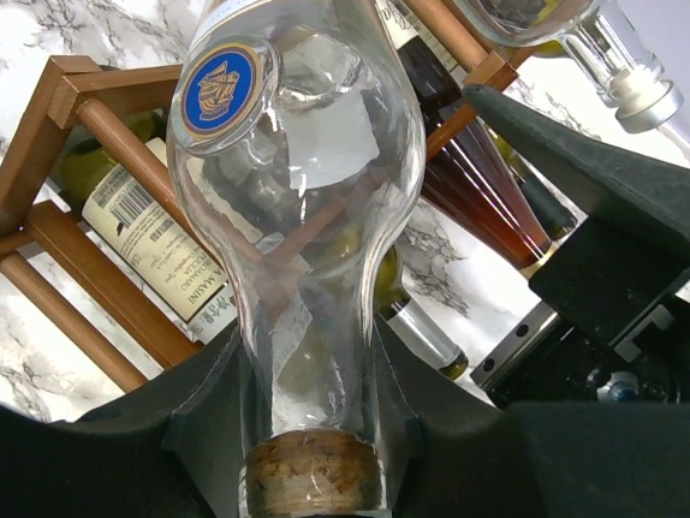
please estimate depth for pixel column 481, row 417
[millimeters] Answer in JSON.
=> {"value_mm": 71}
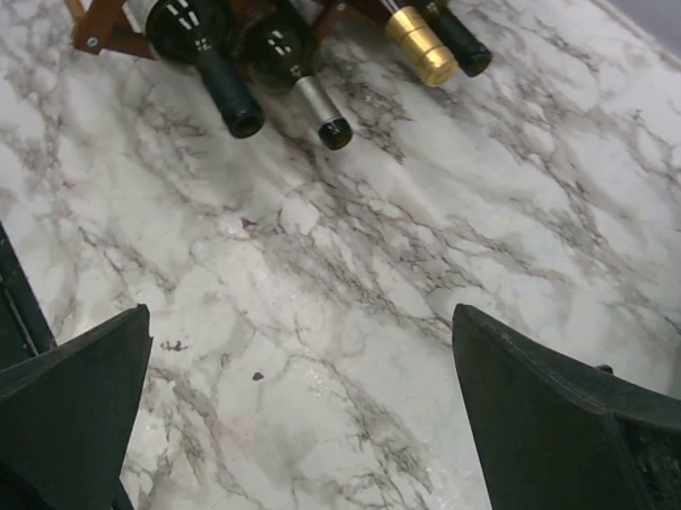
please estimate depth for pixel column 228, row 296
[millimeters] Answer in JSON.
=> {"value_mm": 482}
